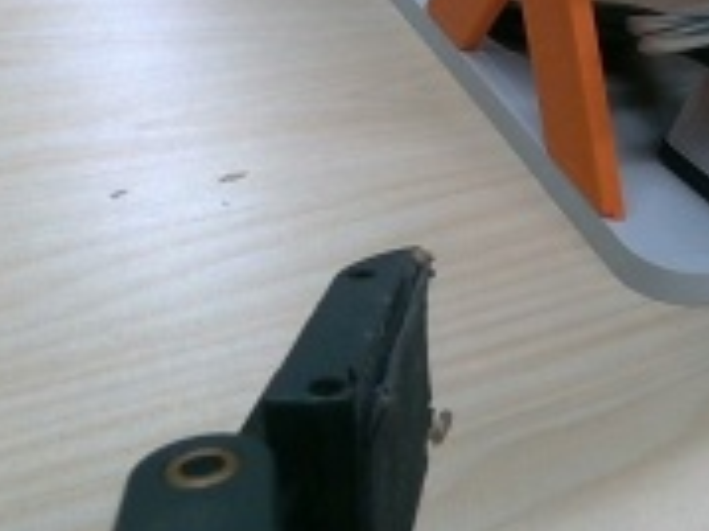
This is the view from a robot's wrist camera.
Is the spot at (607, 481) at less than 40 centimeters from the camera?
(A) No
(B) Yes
(B) Yes
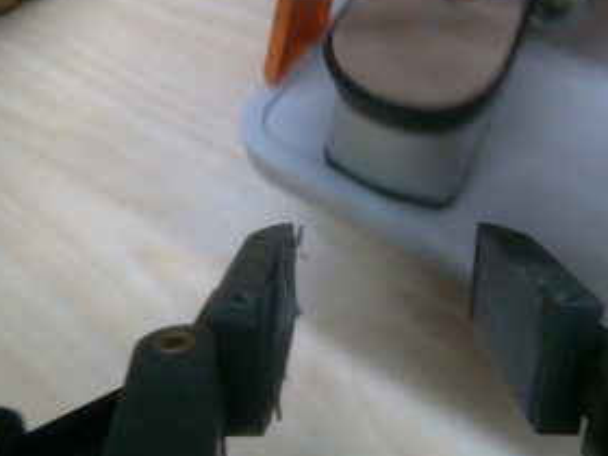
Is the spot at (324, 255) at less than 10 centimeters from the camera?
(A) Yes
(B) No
(B) No
